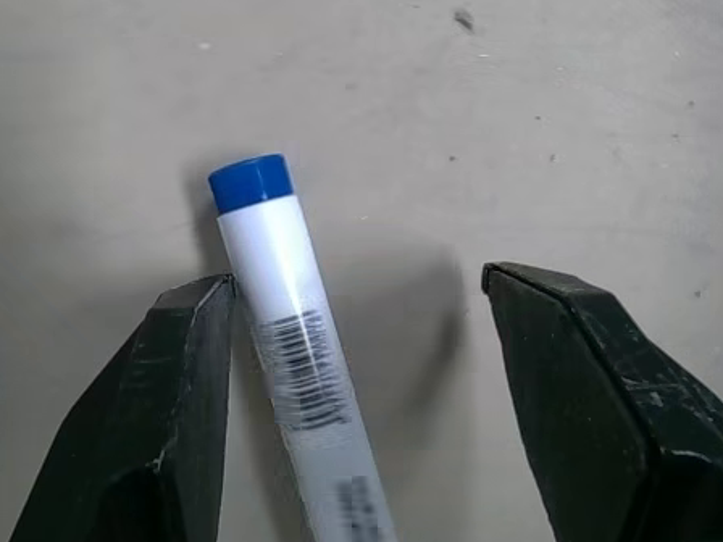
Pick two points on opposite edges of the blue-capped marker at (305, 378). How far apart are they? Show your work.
Physical span ~ 1.4 cm
Opposite edges: (267, 389), (348, 366)
Apparent span = sqrt((348 - 267)**2 + (389 - 366)**2) = 84 px
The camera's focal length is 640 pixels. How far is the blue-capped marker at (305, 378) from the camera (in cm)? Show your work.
Distance = focal length * physical span / apparent span = 640 * 1.4 / 84 = 10.7 cm
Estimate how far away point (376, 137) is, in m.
0.121
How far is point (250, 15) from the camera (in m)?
0.119
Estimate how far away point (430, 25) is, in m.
0.122
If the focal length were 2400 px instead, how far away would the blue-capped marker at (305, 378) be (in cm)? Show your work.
Distance = focal length * physical span / apparent span = 2400 * 1.4 / 84 = 40.0 cm
